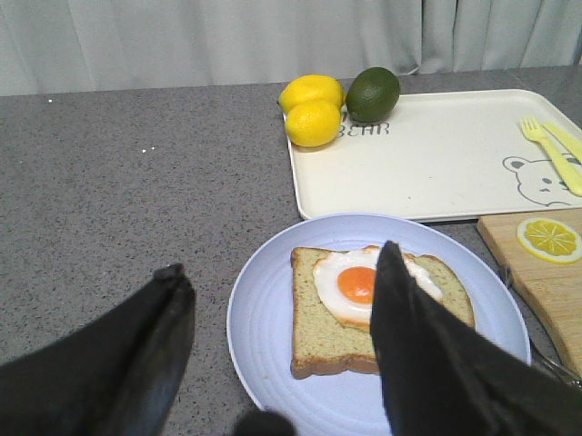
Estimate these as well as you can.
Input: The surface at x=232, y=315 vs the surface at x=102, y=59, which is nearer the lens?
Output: It's the surface at x=232, y=315.
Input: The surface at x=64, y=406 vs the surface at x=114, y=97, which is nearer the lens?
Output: It's the surface at x=64, y=406.
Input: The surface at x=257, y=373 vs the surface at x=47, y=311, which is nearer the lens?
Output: It's the surface at x=257, y=373.
